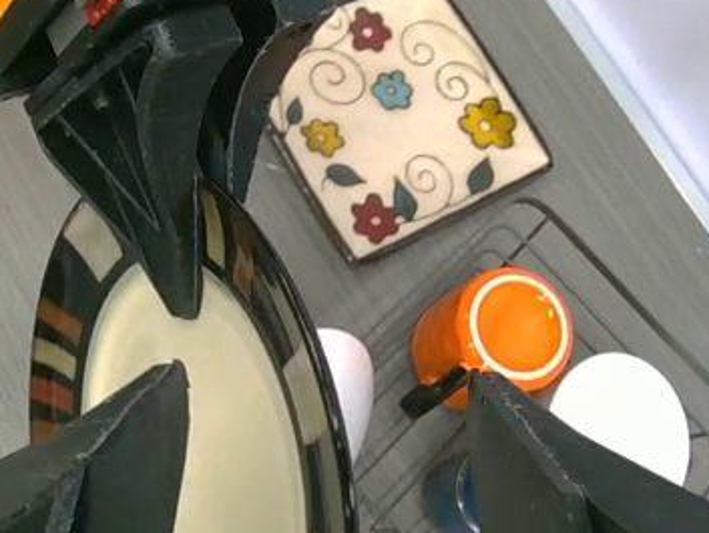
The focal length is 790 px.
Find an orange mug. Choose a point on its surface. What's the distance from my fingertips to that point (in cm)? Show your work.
Where the fingertips would meet: pixel (325, 386), depth ≈ 14.9 cm
Orange mug: pixel (505, 322), depth ≈ 51.0 cm
Forward = object depth - fingertip depth = 51.0 - 14.9 = 36.1 cm
Right of the fingertips ≈ 10.9 cm
Down from the fingertips ≈ 0.3 cm
Distance = √(forward² + right² + down²) = √(36.1² + 10.9² + 0.3²) = 37.7 cm
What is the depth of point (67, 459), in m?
0.095
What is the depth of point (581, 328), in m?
0.645
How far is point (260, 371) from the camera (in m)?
0.248
